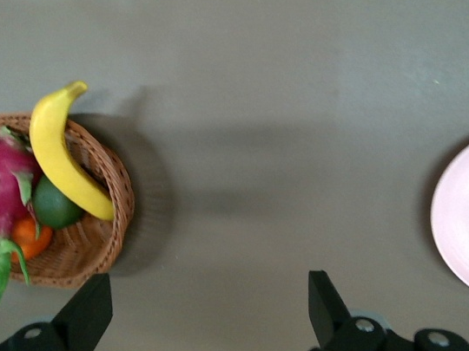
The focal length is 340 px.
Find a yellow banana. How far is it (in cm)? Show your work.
Location: (70, 178)
Edges: (54, 92), (78, 205)
Span in the image = √((78 − 54)² + (205 − 92)²) = 116 px
Physical span ≈ 14.3 cm
Depth = focal length × physical span / span in the image = 340 × 14.3 / 116 = 41.9 cm
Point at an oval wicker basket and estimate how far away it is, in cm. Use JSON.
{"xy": [84, 250], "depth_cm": 49.9}
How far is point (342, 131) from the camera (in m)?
0.392
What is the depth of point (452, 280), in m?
0.381
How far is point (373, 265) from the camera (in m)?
0.403
